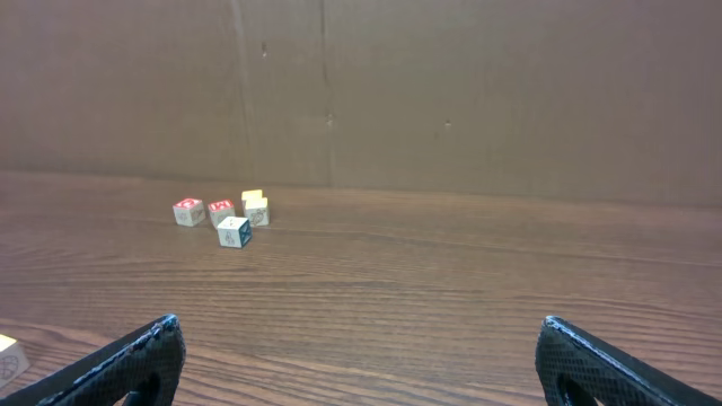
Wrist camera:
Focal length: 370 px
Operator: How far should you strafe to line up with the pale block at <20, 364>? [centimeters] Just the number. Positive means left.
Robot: 28.7
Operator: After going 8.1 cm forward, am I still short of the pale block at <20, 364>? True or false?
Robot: true
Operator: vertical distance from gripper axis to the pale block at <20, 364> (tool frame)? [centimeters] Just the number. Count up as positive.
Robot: -18.3
